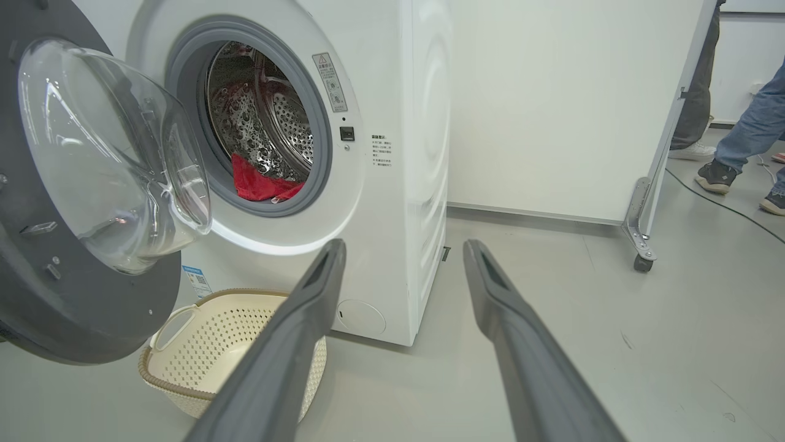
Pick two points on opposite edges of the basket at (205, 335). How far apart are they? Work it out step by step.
Actual size ≈ 22.9 cm
Edges: (165, 392), (239, 289)
Size in pixels = √((239 - 165)² + (392 - 289)²) = 127 px
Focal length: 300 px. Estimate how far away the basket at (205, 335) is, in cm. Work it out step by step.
Depth = focal length × actual size / size in pixels = 300 × 22.9 / 127 = 54.1 cm
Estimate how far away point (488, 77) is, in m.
0.848
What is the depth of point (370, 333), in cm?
65.7
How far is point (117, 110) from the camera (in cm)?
33.3
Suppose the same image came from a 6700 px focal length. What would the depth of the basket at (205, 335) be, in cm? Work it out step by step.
Depth = focal length × actual size / size in pixels = 6700 × 22.9 / 127 = 1208.1 cm
